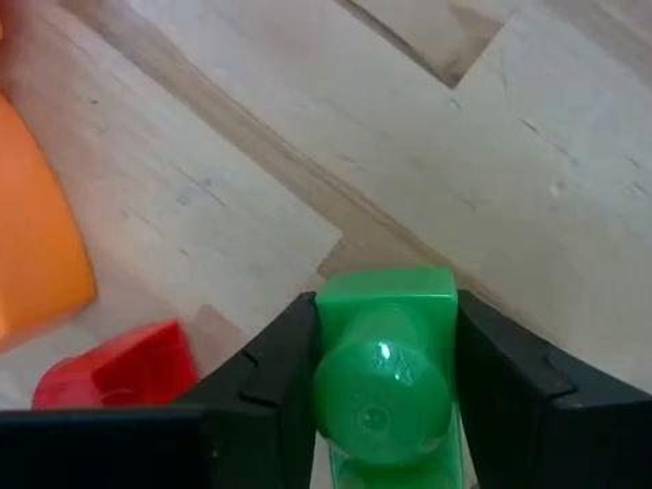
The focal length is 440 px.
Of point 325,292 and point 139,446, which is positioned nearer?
point 139,446

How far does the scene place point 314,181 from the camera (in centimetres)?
11.6

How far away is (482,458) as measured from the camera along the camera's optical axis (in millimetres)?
84

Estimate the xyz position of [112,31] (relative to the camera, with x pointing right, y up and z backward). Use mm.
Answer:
(-58, 58, -123)

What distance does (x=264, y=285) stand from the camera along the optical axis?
12.7 centimetres

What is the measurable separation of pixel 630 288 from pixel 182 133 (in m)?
0.121

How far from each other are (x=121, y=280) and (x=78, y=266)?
0.013 meters

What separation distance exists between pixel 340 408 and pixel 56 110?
0.121m

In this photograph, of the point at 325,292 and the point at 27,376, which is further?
the point at 27,376

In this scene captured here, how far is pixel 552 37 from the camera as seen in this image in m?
0.093

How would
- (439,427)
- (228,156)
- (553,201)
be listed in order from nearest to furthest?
1. (439,427)
2. (553,201)
3. (228,156)

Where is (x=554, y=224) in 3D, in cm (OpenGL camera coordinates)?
(5.4, 0.5, -10.2)

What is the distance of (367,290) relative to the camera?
0.097 metres

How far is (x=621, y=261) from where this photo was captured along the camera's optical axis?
99 mm

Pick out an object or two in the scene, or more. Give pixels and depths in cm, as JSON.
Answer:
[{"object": "red brick", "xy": [117, 371], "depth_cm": 11.4}, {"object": "small green brick", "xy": [381, 356], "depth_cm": 7.7}]

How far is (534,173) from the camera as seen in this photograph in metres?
0.100

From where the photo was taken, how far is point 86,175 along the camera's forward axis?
0.447 feet

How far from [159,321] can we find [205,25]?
87mm
